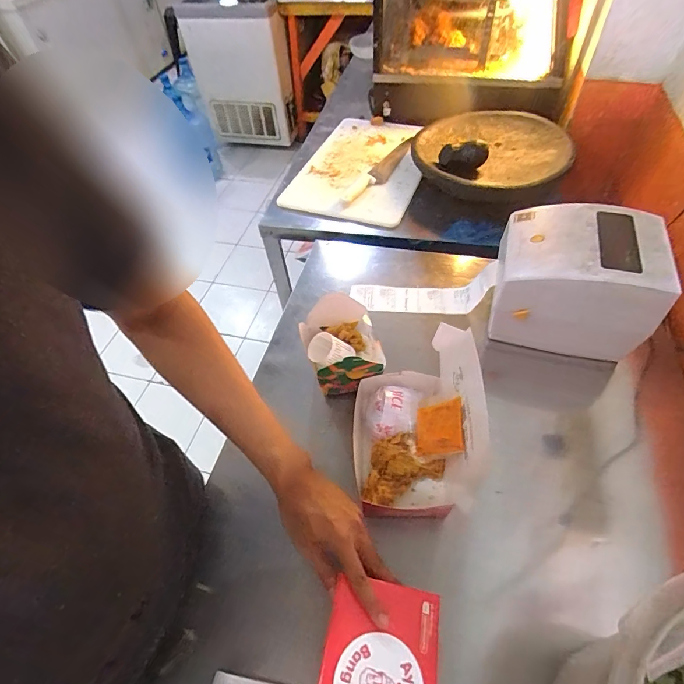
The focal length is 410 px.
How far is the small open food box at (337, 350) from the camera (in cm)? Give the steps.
Endpoints: (320, 298), (356, 390)
True size ≈ 15.5 cm
Size in the image = sqrt((356 - 320)^2 + (390 - 298)^2) = 99 px
Depth = focal length * true size / size in the image = 410 * 15.5 / 99 = 64.2 cm
